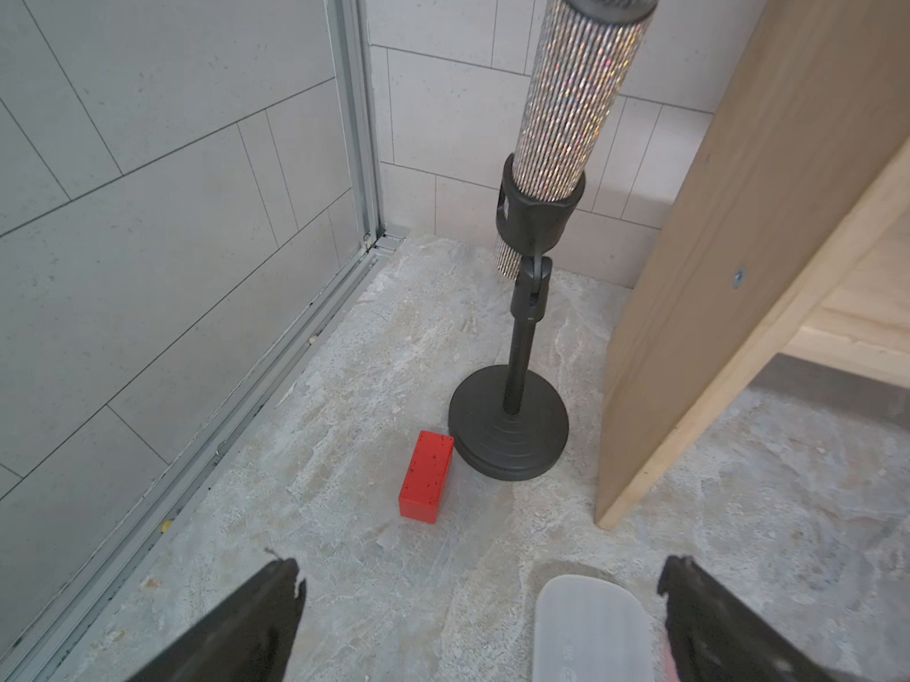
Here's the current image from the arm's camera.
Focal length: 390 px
**Question:** Should the end effector go left or right so it's aligned with the frosted white case located at (593, 625)? Reply in plain English.
**Answer:** To line up with the frosted white case located at (593, 625), the gripper must shift right.

**Question:** Report fingertip-to-mic stand located at (508, 432) range. Measure in mm. A rough figure will do. Reply in plain English.
**Answer:** Distance from the fingertips to the mic stand located at (508, 432): 239 mm.

**Question:** I'd like the distance from the camera to the frosted white case located at (593, 625). Measure in mm. A rough figure will do. Reply in plain English.
**Answer:** In camera coordinates, the frosted white case located at (593, 625) has a depth of 262 mm.

**Question:** In the gripper's camera frame: up or down to point at the frosted white case located at (593, 625)? Reply in plain English.
**Answer:** In the gripper's camera frame, the direction toward the frosted white case located at (593, 625) is down.

